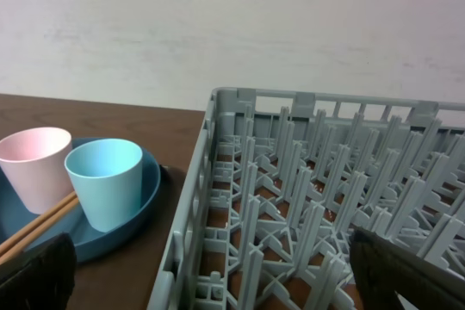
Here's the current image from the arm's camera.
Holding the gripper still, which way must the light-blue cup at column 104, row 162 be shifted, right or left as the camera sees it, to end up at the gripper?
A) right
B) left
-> A)
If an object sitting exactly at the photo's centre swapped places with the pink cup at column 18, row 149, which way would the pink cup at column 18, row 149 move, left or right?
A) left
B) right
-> B)
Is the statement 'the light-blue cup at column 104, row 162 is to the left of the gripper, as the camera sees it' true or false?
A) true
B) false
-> A)
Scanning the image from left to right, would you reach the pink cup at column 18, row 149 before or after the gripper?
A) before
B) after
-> A)
